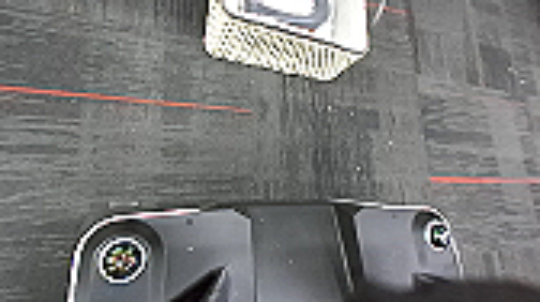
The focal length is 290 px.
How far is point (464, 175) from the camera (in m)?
1.039
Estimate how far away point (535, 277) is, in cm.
106.2
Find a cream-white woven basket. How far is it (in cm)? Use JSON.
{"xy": [249, 43], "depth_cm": 70.8}
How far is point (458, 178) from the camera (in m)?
1.024
